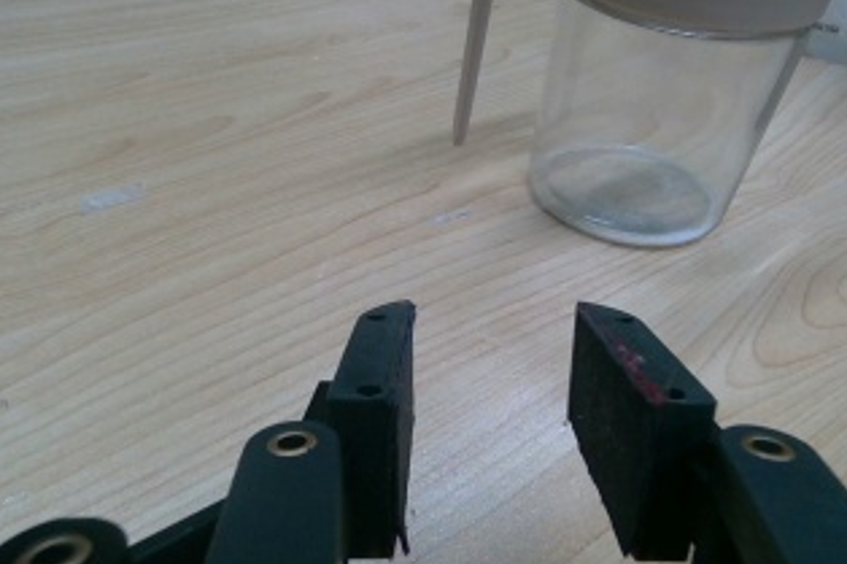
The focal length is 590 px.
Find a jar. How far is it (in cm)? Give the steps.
Pixel: (662, 117)
Endpoints: (546, 85), (765, 128)
Size in the image = √((765 - 546)² + (128 - 85)²) = 223 px
Actual size ≈ 7.3 cm
Distance = focal length × actual size / size in the image = 590 × 7.3 / 223 = 19.3 cm
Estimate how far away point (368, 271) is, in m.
0.196
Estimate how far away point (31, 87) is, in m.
0.271
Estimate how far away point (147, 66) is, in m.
0.295
